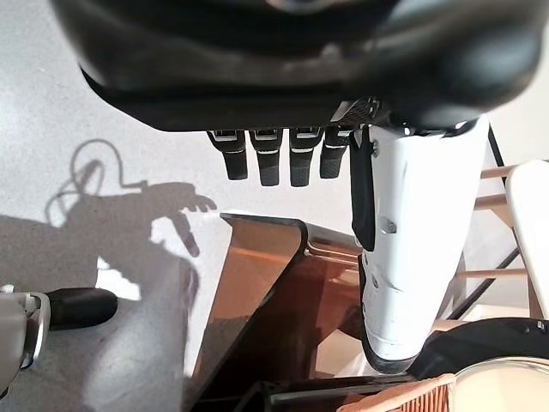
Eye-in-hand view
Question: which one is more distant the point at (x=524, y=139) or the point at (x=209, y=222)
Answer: The point at (x=524, y=139).

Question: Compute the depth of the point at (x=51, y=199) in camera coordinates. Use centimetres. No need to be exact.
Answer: Approximately 42 cm.

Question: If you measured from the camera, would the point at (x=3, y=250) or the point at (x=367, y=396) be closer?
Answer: The point at (x=367, y=396).

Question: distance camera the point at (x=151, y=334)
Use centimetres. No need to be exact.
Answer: Approximately 46 cm.

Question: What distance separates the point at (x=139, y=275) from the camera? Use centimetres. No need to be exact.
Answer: Approximately 46 cm.

